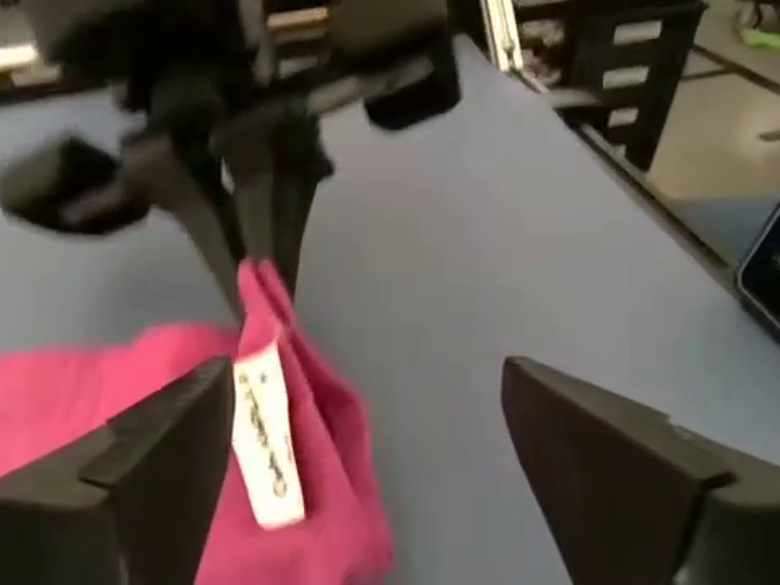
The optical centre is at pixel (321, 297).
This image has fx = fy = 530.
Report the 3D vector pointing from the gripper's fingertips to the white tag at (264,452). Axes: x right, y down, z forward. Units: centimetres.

(-2.8, 2.8, 5.2)

